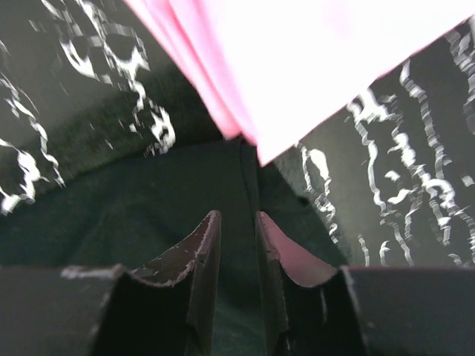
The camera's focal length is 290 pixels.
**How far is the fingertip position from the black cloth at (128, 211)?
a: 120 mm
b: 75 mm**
a

